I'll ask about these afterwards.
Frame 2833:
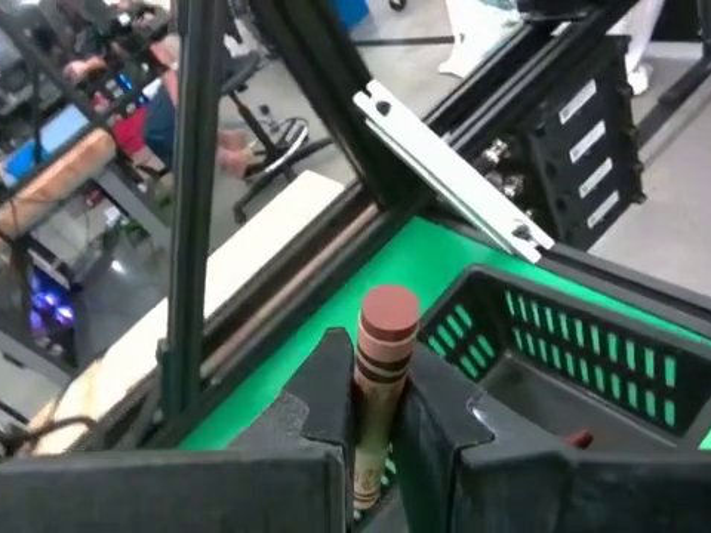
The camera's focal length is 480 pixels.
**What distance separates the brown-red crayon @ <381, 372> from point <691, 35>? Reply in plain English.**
The brown-red crayon @ <381, 372> and point <691, 35> sit about 199.4 cm from each other.

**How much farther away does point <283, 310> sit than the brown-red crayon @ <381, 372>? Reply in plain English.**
The distance from the camera to point <283, 310> exceeds that to the brown-red crayon @ <381, 372> by 26.4 cm.

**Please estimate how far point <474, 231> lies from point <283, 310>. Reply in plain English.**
Between point <474, 231> and point <283, 310>, the distance is 14.2 cm.

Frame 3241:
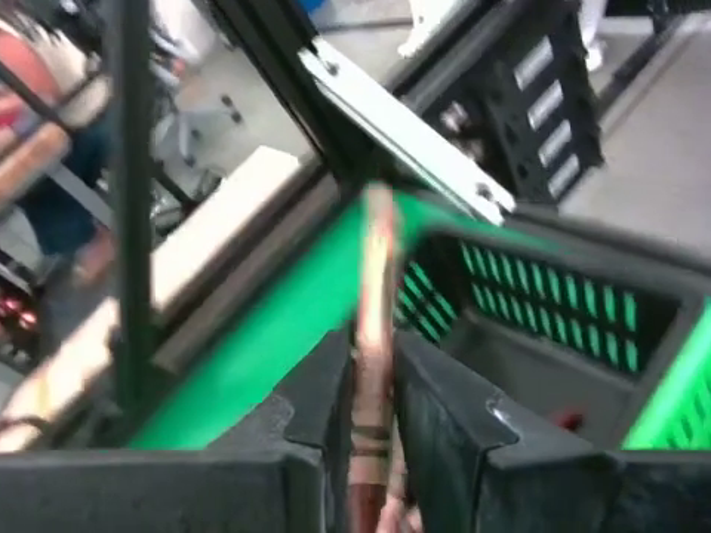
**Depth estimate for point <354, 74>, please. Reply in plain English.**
Relative to the camera, point <354, 74> sits at a depth of 29.1 cm.

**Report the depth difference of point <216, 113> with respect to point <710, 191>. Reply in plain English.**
Relative to the camera, point <216, 113> is deeper than point <710, 191> by 149.1 cm.

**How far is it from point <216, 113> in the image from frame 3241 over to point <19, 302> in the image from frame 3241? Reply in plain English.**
The segment joining point <216, 113> in the image from frame 3241 and point <19, 302> in the image from frame 3241 has a length of 133.0 cm.

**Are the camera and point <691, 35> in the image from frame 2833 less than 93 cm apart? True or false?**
False

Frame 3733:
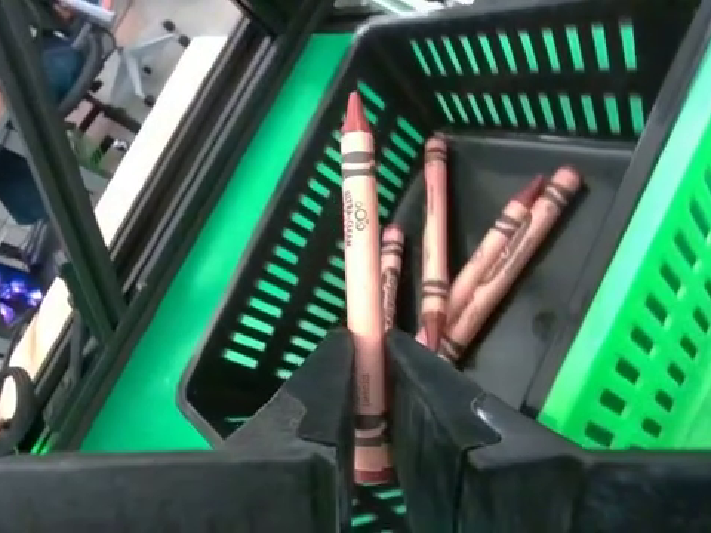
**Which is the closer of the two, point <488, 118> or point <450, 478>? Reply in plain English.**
The nearer to the camera, of point <488, 118> and point <450, 478>, is point <450, 478>.

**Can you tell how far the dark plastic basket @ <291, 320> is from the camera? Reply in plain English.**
The distance between the camera and the dark plastic basket @ <291, 320> comes out to 18.1 cm.

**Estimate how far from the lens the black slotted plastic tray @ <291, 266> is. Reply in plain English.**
Looking through the camera, the black slotted plastic tray @ <291, 266> is about 17.7 cm away.

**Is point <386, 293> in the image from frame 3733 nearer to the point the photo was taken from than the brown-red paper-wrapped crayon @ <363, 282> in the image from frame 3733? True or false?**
False

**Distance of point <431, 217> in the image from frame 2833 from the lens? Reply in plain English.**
Looking through the camera, point <431, 217> in the image from frame 2833 is about 35.3 cm away.

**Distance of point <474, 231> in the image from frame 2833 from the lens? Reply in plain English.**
The distance between the lens and point <474, 231> in the image from frame 2833 is 32.7 cm.

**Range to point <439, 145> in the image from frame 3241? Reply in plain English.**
From the lens, point <439, 145> in the image from frame 3241 is about 28.8 cm away.

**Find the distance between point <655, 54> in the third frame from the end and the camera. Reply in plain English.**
As far as I can tell, point <655, 54> in the third frame from the end is 166.9 cm from the camera.

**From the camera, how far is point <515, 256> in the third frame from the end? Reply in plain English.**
The distance from the camera to point <515, 256> in the third frame from the end is 29.9 cm.

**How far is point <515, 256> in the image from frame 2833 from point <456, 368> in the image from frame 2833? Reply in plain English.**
In the real scene, point <515, 256> in the image from frame 2833 and point <456, 368> in the image from frame 2833 are separated by 22.5 cm, point to point.

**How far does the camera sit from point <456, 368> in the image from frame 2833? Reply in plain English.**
Looking through the camera, point <456, 368> in the image from frame 2833 is about 8.9 cm away.

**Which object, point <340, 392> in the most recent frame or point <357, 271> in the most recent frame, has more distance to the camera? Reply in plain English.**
Between point <357, 271> in the most recent frame and point <340, 392> in the most recent frame, the one that lies farther from the camera is point <357, 271> in the most recent frame.

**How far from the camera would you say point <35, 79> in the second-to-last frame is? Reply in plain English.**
The estimated depth of point <35, 79> in the second-to-last frame from the camera is 119.2 cm.

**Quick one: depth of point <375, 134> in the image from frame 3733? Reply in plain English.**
Along the camera's viewing axis, point <375, 134> in the image from frame 3733 is 18.5 cm out.

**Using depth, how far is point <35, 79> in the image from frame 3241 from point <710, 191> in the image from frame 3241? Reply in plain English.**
The distance separating point <35, 79> in the image from frame 3241 and point <710, 191> in the image from frame 3241 is roughly 160.3 cm.

